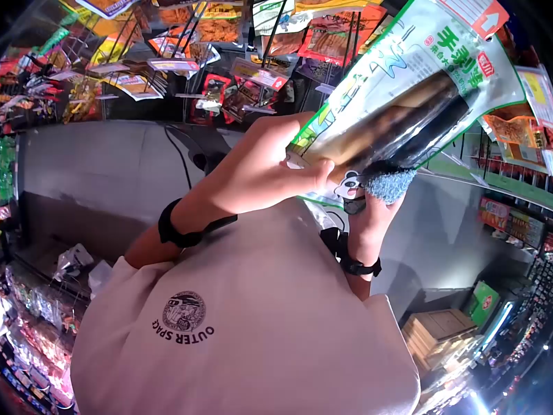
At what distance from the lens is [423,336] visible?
4.742 feet

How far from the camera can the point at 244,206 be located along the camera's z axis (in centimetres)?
18.9

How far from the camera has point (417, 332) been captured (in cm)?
155.7

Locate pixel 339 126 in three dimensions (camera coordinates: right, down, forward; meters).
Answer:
(0.051, -0.068, 0.163)

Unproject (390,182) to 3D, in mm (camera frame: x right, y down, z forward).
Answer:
(108, -26, 182)

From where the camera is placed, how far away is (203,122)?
1.11 meters

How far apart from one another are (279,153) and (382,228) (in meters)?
0.17

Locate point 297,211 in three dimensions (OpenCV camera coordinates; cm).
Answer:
(3.3, 0.7, 33.8)

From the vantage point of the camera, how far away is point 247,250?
0.26 metres

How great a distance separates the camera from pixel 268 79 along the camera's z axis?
334 mm

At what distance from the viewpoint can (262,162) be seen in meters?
0.17

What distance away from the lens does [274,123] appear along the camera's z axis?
158 millimetres

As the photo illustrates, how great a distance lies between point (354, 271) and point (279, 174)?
0.756 ft

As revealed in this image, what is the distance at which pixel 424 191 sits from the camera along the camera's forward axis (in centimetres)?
142.0

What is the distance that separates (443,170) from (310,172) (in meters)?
0.92
